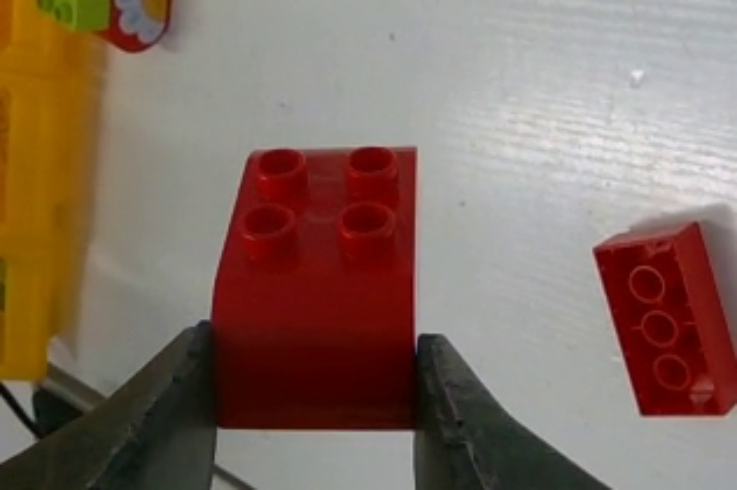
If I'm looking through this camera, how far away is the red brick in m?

0.143 m

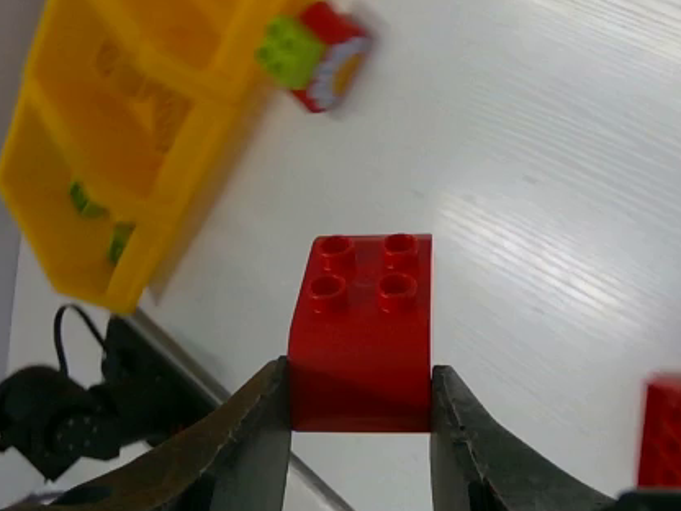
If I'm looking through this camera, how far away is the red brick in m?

0.142 m

